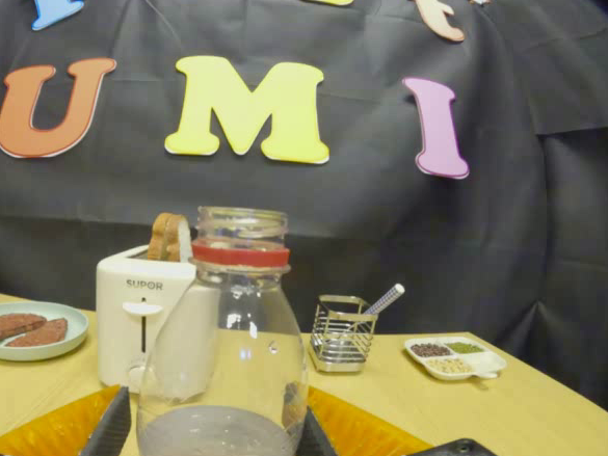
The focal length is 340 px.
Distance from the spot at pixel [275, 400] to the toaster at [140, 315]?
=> Around 23.6 cm.
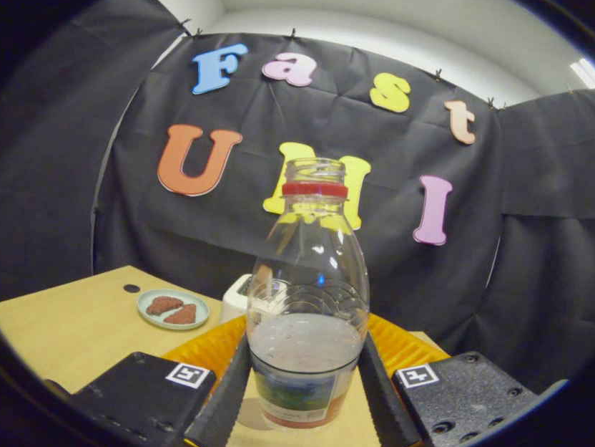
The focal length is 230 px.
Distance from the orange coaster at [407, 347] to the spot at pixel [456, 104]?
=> Around 128.0 cm.
